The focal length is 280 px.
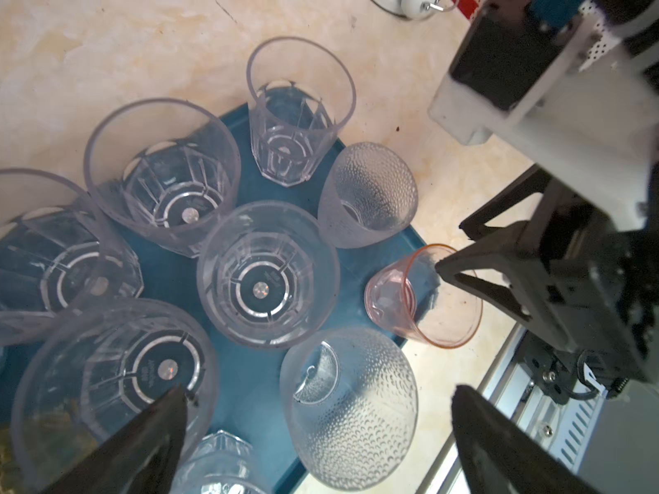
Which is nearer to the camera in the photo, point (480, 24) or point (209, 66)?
point (480, 24)

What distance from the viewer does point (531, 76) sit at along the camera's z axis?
0.338 ft

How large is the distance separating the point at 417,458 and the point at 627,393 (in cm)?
28.7

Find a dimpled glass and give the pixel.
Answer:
(350, 411)

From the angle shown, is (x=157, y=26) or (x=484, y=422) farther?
(x=157, y=26)

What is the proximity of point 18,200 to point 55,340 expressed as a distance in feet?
0.27

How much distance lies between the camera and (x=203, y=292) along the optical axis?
0.15 m

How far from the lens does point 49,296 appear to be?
198 millimetres

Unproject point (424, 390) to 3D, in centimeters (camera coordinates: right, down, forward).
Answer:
(9.4, 13.4, 28.3)

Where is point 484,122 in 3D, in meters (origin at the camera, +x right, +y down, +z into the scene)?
(0.066, -0.050, 0.121)

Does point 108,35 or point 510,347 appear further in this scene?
point 510,347

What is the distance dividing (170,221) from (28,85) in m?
0.17

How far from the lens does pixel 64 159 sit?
22.6 cm

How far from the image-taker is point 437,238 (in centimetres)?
33.0

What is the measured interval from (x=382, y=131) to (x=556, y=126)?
250 mm

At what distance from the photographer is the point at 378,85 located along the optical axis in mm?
361

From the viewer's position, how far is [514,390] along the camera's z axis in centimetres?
31.4

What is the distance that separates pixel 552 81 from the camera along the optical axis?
10.1cm
